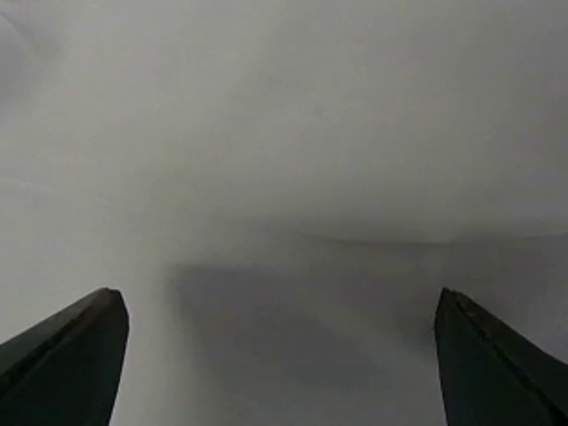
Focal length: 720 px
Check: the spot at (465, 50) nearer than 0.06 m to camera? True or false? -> False
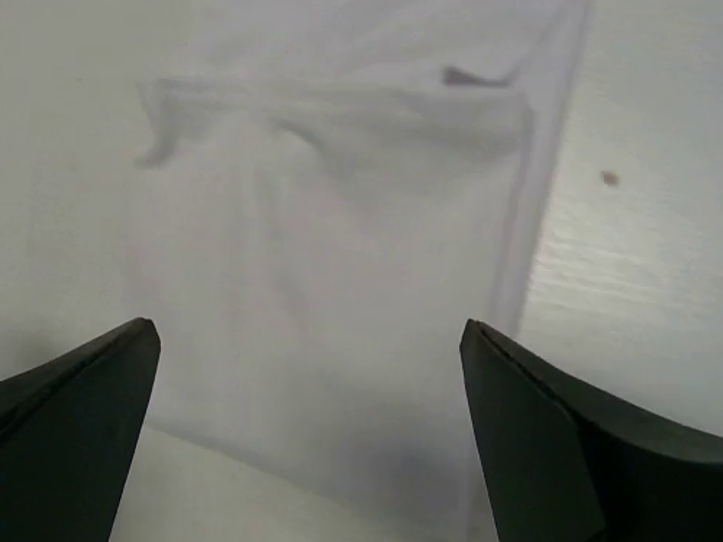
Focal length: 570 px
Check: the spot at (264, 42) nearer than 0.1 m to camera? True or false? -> False
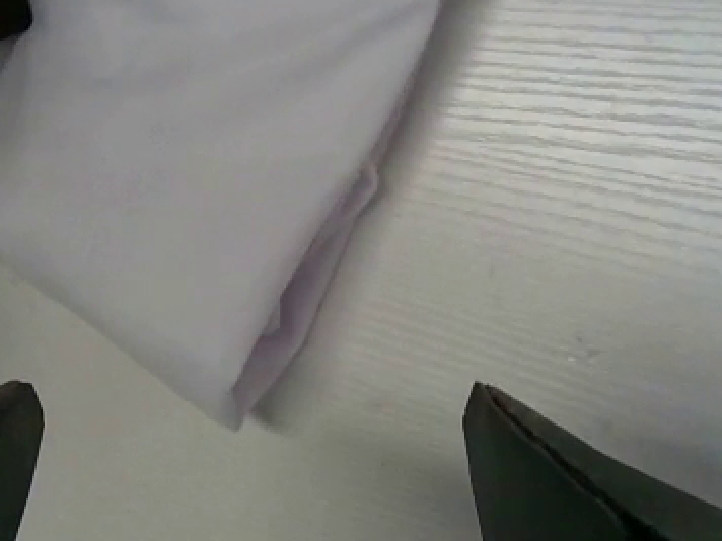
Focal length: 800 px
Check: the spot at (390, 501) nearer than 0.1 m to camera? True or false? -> False
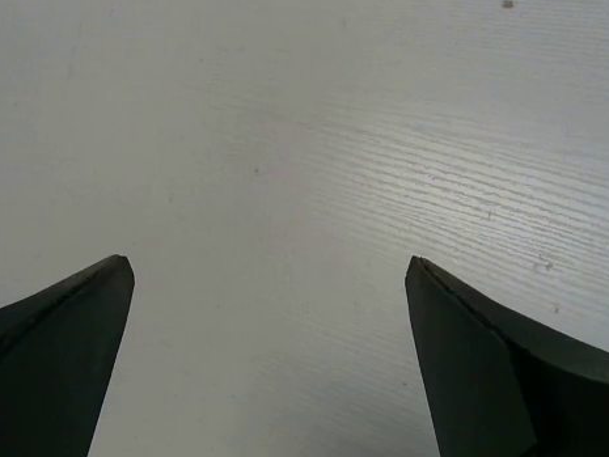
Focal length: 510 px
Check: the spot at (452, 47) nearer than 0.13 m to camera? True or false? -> False
